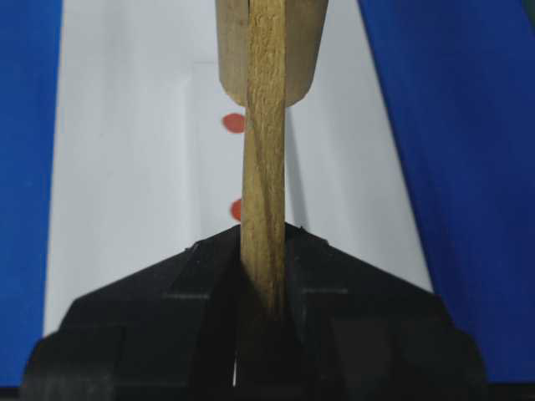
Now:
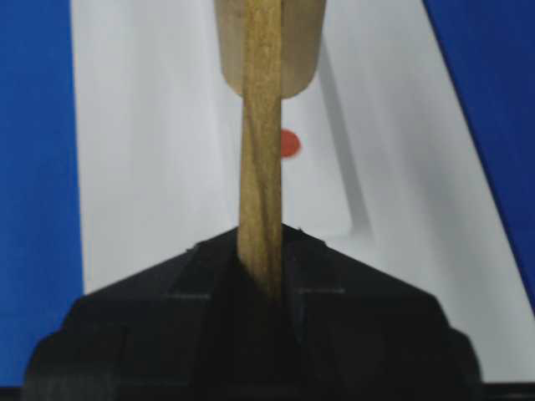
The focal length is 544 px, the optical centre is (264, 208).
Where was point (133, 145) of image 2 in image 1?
[105, 278]
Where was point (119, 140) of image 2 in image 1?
[92, 271]
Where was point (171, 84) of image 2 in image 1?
[151, 215]
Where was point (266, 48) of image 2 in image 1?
moved
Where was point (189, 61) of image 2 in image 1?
[171, 192]
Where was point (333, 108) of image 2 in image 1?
hidden
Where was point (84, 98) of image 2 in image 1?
[60, 222]
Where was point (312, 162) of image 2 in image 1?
hidden
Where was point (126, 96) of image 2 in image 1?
[104, 223]
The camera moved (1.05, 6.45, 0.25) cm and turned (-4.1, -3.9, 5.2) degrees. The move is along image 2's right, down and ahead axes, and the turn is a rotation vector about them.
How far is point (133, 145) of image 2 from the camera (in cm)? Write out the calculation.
Match in image 1: (105, 278)
Lens distortion: small
Without the rotation = (105, 278) rotated by (4.1, 3.9, -5.2) degrees = (150, 250)
Shift in y = 250 - 145 = 105 px
Pixels from centre = 250 - 208 = 42 px
Depth = (focal length * move down - pixels from centre * move ahead) / shift = (544 * 6.45 - 42 * 0.25) / 105 = (3508.8 - 10.5) / 105 = 3498.3 / 105 = 33.3 cm
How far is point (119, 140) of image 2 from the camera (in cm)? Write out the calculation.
Match in image 1: (92, 271)
Lens distortion: small
Without the rotation = (92, 271) rotated by (4.1, 3.9, -5.2) degrees = (137, 244)
Shift in y = 244 - 140 = 104 px
Pixels from centre = 244 - 208 = 36 px
Depth = (focal length * move down - pixels from centre * move ahead) / shift = (544 * 6.45 - 36 * 0.25) / 104 = (3508.8 - 9) / 104 = 3499.8 / 104 = 33.7 cm
